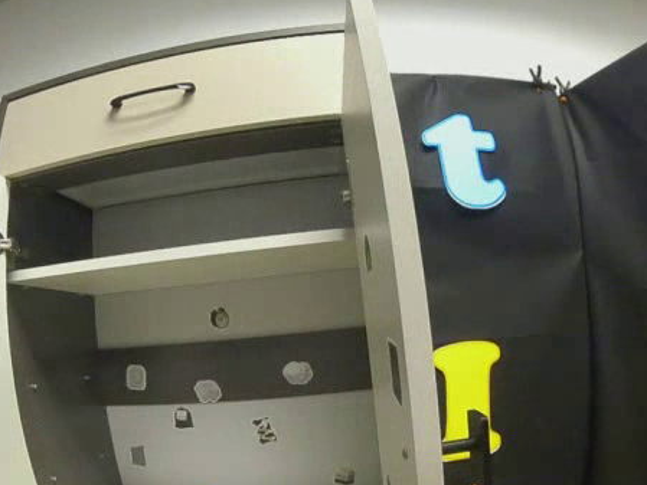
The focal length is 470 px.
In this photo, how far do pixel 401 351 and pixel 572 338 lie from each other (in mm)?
951

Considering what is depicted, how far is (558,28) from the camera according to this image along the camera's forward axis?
4.806 ft

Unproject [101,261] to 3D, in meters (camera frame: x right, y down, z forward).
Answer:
(-0.249, 0.019, 0.477)

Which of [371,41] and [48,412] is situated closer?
[371,41]

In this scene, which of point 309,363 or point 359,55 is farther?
point 309,363

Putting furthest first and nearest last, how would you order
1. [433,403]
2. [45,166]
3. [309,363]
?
[309,363], [45,166], [433,403]

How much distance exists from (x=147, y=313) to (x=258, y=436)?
30.9cm

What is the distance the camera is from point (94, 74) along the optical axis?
1.765 ft

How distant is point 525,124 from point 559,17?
875 mm

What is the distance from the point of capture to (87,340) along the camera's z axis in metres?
0.695

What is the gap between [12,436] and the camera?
40.7cm

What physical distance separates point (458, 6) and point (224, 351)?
1.526 meters

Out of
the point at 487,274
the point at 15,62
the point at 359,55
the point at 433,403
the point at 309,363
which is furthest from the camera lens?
the point at 15,62

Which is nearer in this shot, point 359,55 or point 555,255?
point 359,55

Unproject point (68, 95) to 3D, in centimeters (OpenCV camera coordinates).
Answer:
(-33.8, -23.2, 52.3)

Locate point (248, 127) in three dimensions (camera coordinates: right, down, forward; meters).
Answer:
(-0.087, -0.154, 0.522)

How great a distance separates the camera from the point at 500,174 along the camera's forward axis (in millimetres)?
1077

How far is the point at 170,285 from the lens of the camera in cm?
73.7

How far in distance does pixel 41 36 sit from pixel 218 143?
1.711m

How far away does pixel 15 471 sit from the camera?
1.270 ft

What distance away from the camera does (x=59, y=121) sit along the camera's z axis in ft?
1.676

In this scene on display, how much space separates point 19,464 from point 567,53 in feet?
6.306

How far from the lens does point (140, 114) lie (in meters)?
0.518
